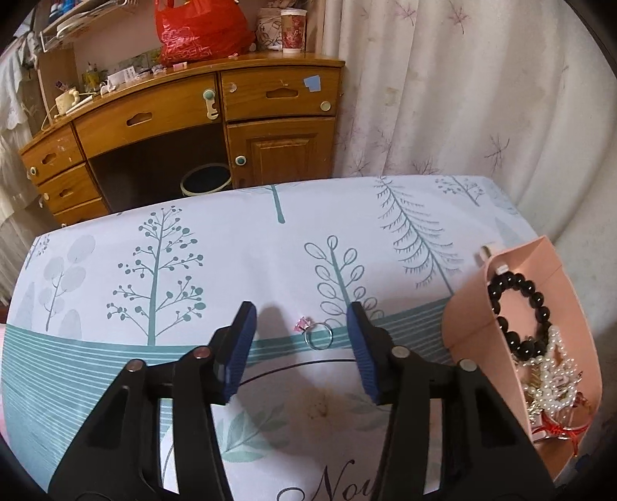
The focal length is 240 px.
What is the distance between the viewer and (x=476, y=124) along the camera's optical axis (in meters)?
0.288

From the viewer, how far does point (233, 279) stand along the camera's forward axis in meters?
0.158

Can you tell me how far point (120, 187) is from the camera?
73.7cm

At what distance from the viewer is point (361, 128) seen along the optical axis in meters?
0.596

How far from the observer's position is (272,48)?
730 millimetres

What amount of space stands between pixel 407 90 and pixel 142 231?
1.757 ft

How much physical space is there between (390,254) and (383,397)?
0.130 metres

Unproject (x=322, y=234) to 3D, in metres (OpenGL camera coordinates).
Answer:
(0.016, 0.007, -0.188)

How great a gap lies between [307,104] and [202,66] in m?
0.333

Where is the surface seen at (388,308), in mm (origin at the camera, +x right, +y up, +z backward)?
(59, -45, -150)

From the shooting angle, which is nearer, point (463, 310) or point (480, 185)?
point (463, 310)

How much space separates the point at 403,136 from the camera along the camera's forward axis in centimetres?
45.8

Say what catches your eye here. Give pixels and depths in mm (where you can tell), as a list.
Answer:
- red bag (201,30)
- pale curtain (443,96): 327 mm
- wooden desk (185,115): 557 mm

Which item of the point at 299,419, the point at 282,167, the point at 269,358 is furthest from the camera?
the point at 282,167

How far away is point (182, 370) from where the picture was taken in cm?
6.6

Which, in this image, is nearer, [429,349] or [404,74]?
[429,349]

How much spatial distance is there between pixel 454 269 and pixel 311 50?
929 mm

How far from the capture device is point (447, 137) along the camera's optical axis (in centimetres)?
35.8
